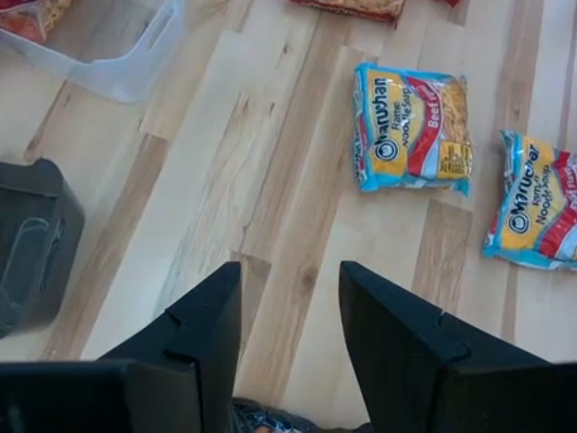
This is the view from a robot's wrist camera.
<question>Answer right or left: where is the dark bin at 19,226 relative to the packet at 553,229 in the photo?</question>
<answer>left</answer>
<question>Quick check: if the gripper pushes 60cm straight ahead, do the fingertips go beyond the packet?</question>
<answer>Yes</answer>
